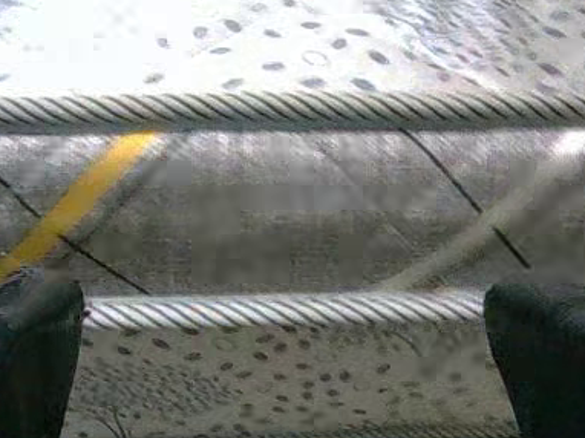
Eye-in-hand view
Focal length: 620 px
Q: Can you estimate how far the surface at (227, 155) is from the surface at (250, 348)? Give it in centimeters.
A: Just about 8.7cm.
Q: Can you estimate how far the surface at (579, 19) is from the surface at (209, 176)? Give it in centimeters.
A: Just about 16.5cm.
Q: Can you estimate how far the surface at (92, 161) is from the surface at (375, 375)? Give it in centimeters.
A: Just about 15.8cm.
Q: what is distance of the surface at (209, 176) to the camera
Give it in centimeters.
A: Roughly 20.7cm from the viewpoint.
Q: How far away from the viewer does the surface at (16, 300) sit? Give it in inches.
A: It's about 3.0in away.
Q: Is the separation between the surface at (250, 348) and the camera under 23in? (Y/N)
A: Y.
